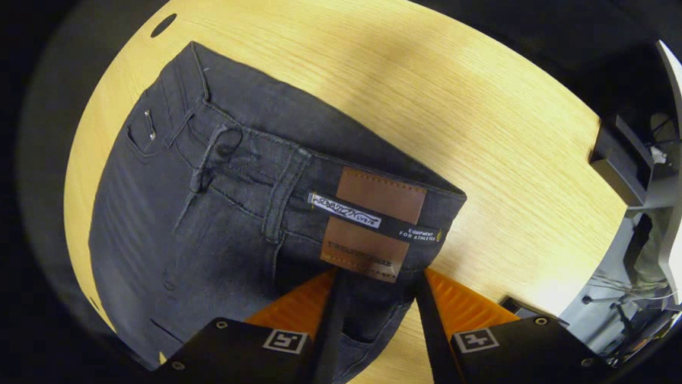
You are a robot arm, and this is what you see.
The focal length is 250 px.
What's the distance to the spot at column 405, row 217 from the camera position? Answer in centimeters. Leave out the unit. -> 12.6
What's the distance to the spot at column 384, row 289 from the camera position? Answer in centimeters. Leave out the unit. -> 13.4
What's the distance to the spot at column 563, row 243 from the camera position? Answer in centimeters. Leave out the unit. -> 12.5
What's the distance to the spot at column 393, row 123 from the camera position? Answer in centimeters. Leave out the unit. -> 15.9
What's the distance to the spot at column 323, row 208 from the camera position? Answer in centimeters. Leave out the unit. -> 14.2
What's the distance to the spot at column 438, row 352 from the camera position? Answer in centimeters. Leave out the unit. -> 6.6
